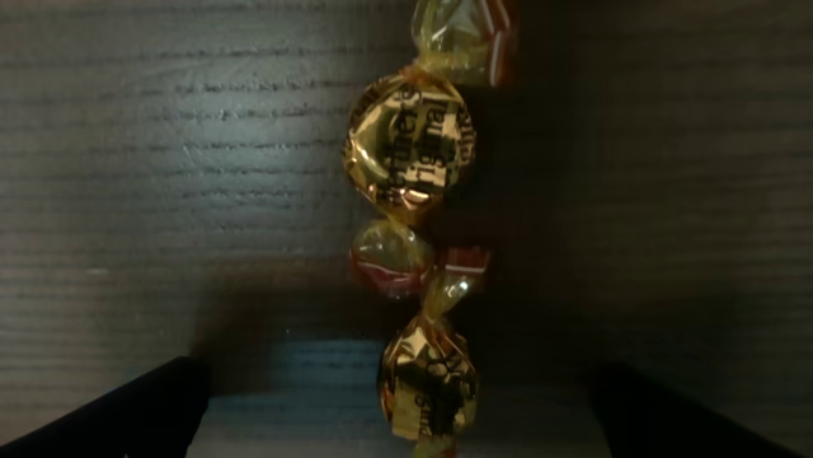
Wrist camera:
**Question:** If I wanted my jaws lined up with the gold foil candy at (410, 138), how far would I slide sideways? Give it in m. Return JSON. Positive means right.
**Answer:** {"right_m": 0.001}

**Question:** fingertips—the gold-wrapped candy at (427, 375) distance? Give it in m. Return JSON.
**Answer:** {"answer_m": 0.020}

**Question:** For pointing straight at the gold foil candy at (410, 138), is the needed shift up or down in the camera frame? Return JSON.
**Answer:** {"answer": "up"}

